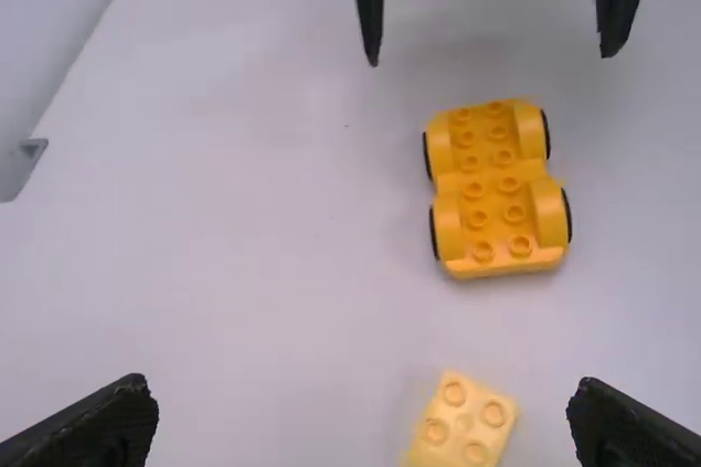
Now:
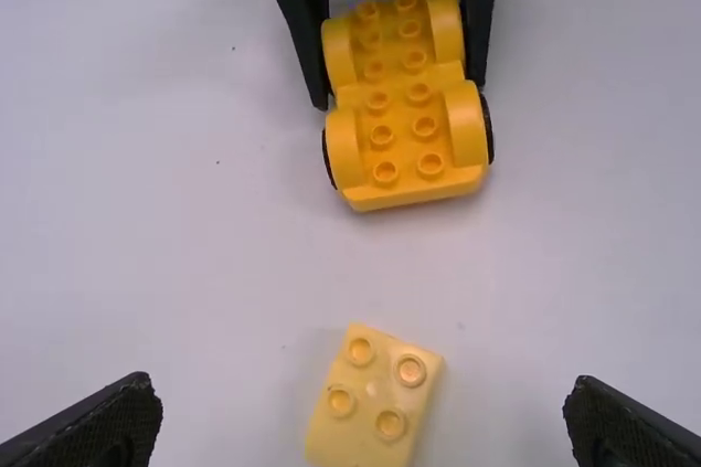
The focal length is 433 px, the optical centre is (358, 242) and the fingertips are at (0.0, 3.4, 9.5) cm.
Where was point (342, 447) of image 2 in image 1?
out of view
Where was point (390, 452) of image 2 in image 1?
out of view
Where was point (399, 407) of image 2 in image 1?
[483, 441]
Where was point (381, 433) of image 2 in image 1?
[468, 459]
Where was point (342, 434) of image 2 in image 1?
[437, 457]
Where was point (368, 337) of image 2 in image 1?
[460, 382]
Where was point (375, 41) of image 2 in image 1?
[470, 139]
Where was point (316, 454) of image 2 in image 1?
out of view
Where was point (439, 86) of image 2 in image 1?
[526, 179]
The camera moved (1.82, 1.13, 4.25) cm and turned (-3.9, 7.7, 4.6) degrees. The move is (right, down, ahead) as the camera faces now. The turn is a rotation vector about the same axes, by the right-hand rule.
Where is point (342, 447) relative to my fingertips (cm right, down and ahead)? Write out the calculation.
Match in image 1: out of view, so can't triangulate
Estimated depth ≈ 12.8 cm
Right of the camera = (x - centre x) × depth / focal length = (342 - 358) × 12.8 / 433 = -0.5 cm
Down from the camera = (y - centre y) × depth / focal length = (447 - 242) × 12.8 / 433 = 6.1 cm
From the fingertips = (right, down, depth) - fingertips = (-0.5, 6.1, 12.8) - (0.0, 3.4, 9.5) = (-0.5, 2.7, 3.3) cm
Between the fingers? no
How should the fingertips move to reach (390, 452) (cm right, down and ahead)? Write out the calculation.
Match in image 1: out of view, so can't triangulate
Estimated depth ≈ 12.4 cm
Right of the camera = (x - centre x) × depth / focal length = (390 - 358) × 12.4 / 433 = 0.9 cm
Down from the camera = (y - centre y) × depth / focal length = (452 - 242) × 12.4 / 433 = 6.0 cm
From the fingertips = (right, down, depth) - fingertips = (0.9, 6.0, 12.4) - (0.0, 3.4, 9.5) = (0.9, 2.6, 2.9) cm
Between the fingers? no
